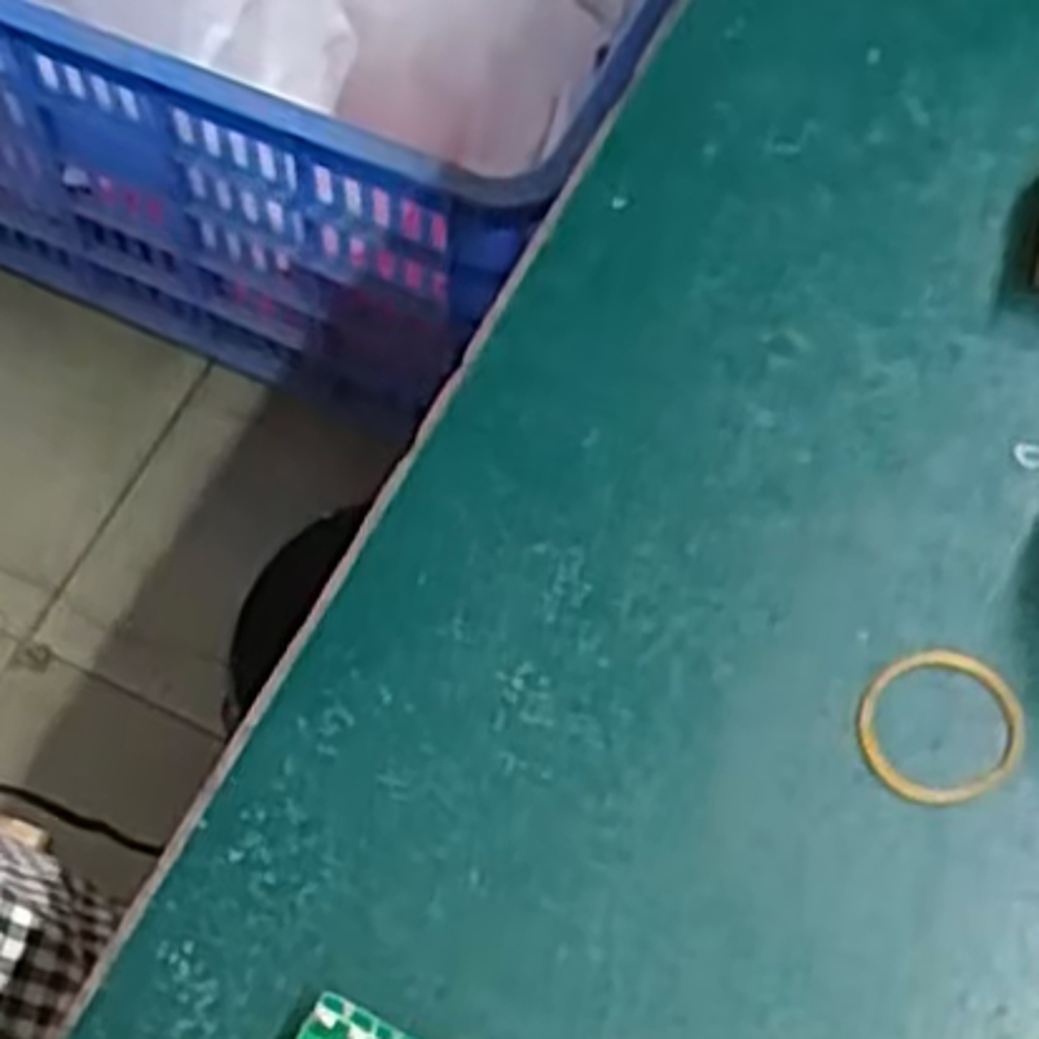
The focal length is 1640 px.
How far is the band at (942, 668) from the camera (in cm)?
31.8
